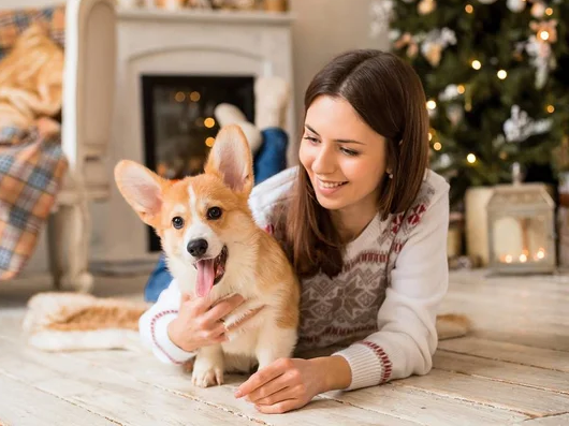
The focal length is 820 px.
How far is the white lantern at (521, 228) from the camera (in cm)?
332.6
